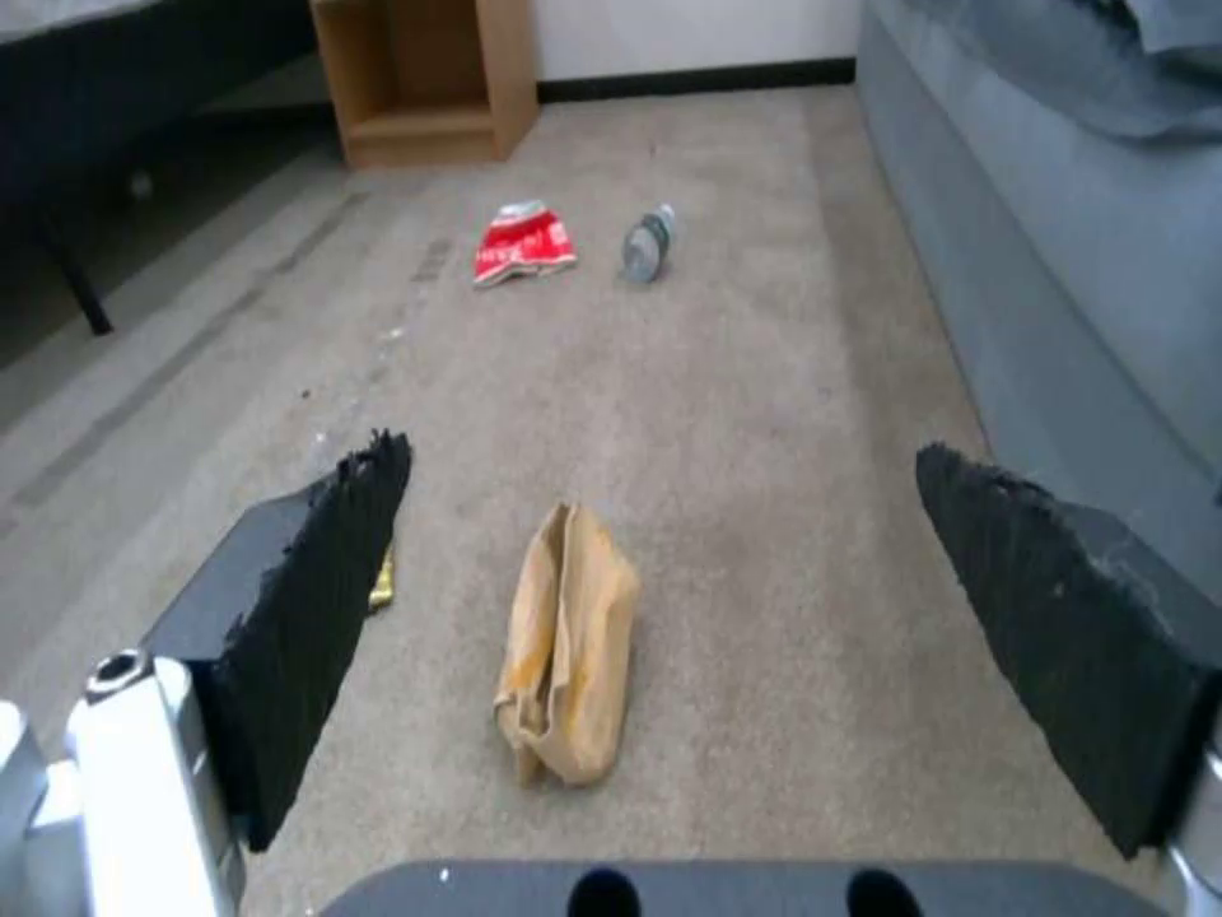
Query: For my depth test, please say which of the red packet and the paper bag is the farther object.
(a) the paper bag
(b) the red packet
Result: b
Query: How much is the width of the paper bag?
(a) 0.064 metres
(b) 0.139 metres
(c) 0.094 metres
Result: c
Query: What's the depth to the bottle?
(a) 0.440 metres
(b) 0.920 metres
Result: b
